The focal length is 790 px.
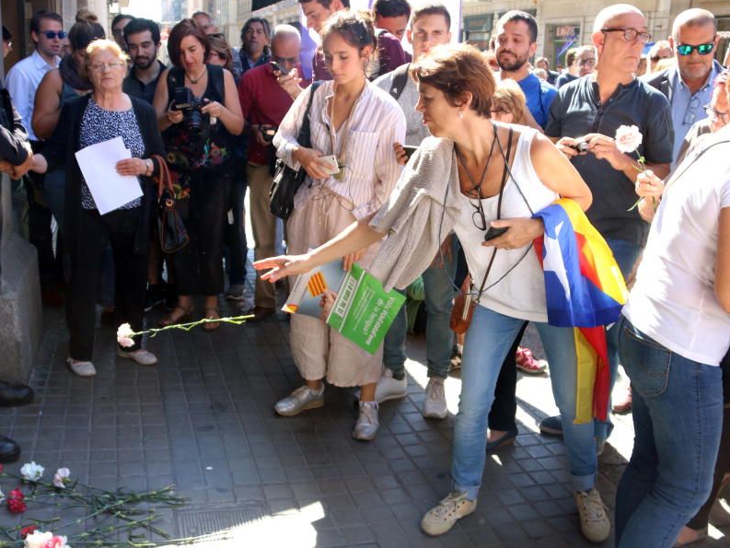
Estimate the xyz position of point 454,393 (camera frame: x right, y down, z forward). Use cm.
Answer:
(55, 74, 491)

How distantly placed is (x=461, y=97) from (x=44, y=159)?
2478 millimetres

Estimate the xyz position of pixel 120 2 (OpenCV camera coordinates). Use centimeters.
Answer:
(-1444, -1602, 4607)

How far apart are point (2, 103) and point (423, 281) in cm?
241

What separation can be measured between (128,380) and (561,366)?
272 cm

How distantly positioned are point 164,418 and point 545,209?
8.01ft

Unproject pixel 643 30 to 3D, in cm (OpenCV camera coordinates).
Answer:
(142, -124, 408)

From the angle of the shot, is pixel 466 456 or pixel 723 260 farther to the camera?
pixel 466 456

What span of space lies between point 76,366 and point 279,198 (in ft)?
5.51

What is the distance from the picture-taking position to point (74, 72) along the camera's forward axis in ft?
17.2

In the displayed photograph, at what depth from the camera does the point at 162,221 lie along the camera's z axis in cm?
504

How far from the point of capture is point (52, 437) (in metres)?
4.00

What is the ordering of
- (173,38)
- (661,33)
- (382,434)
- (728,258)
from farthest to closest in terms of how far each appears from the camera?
(661,33) → (173,38) → (382,434) → (728,258)

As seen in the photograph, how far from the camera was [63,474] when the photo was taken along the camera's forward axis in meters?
3.44

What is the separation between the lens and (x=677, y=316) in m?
2.50

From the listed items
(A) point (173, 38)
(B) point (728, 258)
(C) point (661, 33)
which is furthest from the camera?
(C) point (661, 33)

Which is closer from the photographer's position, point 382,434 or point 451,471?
point 451,471

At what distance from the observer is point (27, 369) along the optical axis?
4.60 meters

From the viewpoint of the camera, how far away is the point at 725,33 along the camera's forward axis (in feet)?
25.1

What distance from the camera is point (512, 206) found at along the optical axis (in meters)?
3.08

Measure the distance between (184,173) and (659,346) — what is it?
148 inches

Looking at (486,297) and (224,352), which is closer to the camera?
(486,297)

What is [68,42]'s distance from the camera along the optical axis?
6286 mm
